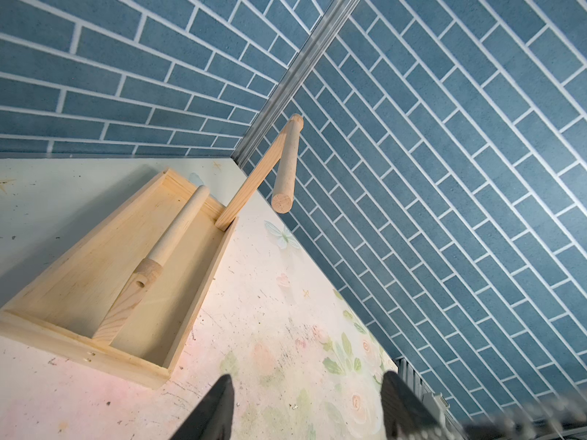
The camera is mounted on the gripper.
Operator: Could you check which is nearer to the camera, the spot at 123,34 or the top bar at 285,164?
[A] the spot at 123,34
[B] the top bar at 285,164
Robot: B
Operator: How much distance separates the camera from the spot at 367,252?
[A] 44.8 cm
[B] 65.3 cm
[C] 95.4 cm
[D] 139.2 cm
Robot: B
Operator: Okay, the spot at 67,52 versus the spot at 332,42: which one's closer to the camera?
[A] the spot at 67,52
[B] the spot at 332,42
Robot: A
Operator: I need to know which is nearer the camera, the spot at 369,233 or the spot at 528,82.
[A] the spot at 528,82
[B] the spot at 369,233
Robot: A
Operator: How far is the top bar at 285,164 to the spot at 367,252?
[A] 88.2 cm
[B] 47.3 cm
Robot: B
